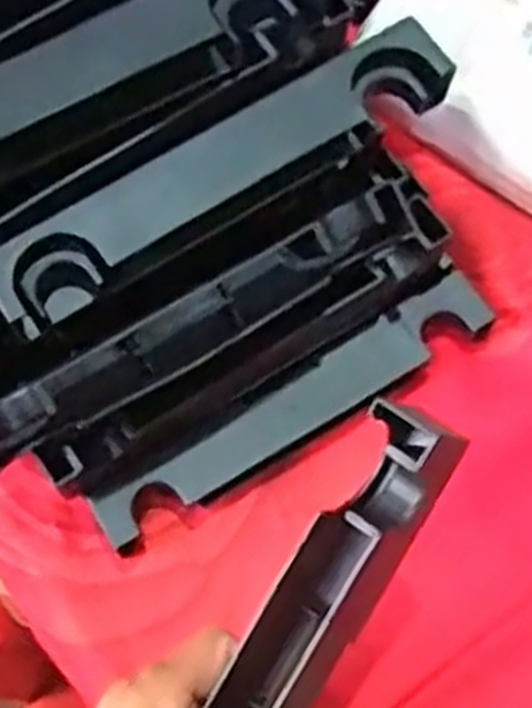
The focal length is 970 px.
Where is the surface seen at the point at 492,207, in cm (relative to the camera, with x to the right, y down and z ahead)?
(10.6, -6.8, 46.6)

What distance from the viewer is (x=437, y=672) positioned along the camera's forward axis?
412 millimetres

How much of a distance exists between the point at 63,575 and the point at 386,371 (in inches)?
6.62

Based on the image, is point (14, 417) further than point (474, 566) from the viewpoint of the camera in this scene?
No

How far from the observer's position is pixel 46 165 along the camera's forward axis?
35.0cm

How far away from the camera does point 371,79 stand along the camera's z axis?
387 mm

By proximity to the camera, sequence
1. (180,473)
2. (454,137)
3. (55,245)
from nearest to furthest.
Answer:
(55,245), (180,473), (454,137)

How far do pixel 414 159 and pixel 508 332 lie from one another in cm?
9.3

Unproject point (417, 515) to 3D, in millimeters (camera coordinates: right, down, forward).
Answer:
(48, 52, 312)

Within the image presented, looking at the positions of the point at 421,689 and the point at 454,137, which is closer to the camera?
the point at 421,689

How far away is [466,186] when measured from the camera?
46.9 centimetres

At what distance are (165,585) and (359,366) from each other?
12.7 centimetres

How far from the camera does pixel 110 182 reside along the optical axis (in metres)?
0.36

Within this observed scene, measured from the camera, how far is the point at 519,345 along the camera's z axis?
44.4cm

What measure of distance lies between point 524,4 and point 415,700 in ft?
0.97

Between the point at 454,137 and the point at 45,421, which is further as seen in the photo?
the point at 454,137

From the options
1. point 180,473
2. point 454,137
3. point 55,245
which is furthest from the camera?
point 454,137

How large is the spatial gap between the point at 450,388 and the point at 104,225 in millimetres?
177

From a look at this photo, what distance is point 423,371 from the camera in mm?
444

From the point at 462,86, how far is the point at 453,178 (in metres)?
0.04

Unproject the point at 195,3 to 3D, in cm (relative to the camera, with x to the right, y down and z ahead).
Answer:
(-2.5, -12.3, 34.9)

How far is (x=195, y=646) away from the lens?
1.121 feet

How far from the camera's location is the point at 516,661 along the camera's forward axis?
0.41 metres
